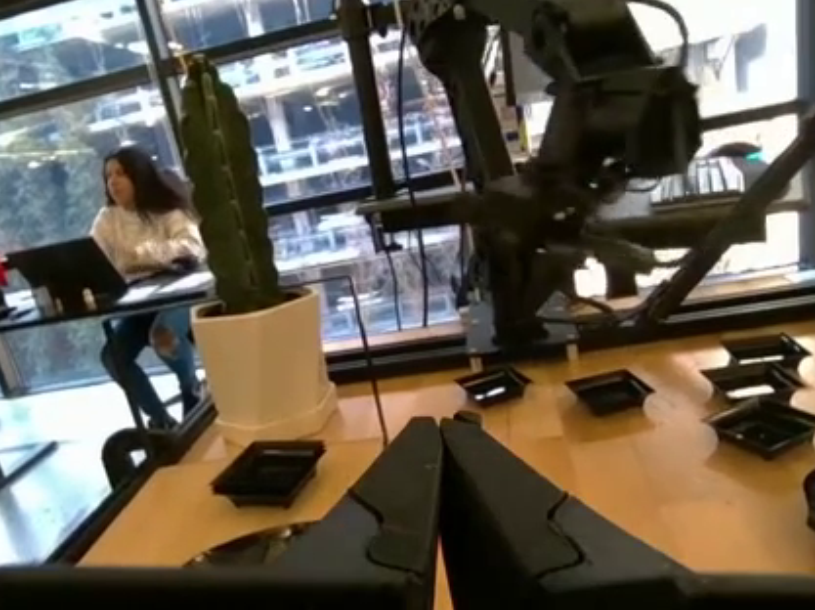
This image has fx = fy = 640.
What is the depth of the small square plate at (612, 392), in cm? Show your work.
Actual size: about 6.3 cm
Edge pixels: (579, 400), (646, 384)
Size in the image = sqrt((646 - 579)^2 + (400 - 384)^2) = 69 px
Depth = focal length * actual size / size in the image = 640 * 6.3 / 69 = 58.4 cm
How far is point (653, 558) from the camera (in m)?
0.06
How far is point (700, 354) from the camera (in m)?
0.65
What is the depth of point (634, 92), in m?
0.47
